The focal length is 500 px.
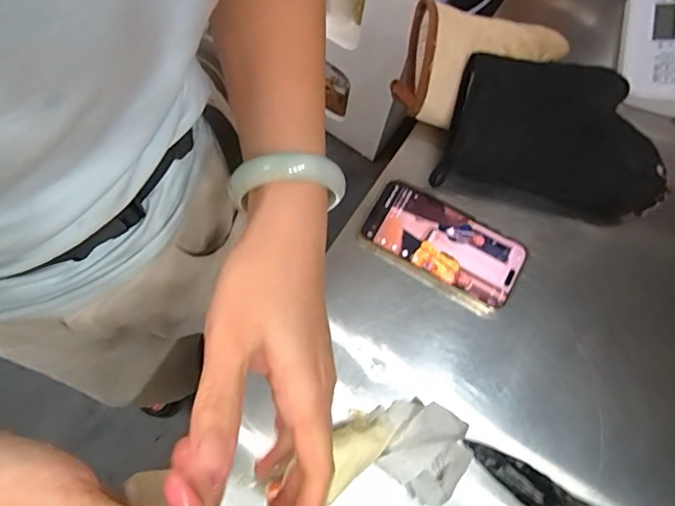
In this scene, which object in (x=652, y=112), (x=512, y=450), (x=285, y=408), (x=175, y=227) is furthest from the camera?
(x=652, y=112)

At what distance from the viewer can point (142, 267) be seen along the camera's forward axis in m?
0.36

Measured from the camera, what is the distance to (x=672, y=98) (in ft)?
1.85

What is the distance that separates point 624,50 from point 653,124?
0.09 metres

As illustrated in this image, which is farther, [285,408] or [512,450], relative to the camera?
[512,450]

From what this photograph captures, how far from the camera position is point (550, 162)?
0.52 m

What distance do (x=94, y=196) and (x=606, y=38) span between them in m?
0.61

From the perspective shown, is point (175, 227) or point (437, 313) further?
point (437, 313)

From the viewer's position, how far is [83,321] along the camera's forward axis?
36.9 cm

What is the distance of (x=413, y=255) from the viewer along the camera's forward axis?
0.51 metres

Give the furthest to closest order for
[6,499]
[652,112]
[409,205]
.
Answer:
[652,112]
[409,205]
[6,499]

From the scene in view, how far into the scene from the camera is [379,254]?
50.8 cm

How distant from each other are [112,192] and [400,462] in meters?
0.33

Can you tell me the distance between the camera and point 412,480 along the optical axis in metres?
0.44

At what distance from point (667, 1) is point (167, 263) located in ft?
2.08

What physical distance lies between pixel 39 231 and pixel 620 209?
52.5 centimetres

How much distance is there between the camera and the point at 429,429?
444mm

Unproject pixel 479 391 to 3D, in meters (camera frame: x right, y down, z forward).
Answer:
(0.133, 0.131, 0.486)

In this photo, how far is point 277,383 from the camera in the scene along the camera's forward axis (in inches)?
8.75

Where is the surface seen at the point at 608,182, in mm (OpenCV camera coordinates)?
(275, -72, 528)

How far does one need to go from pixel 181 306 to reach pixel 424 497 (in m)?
0.27

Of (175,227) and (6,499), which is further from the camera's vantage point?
(175,227)

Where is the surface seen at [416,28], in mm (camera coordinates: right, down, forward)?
(89, -255, 573)
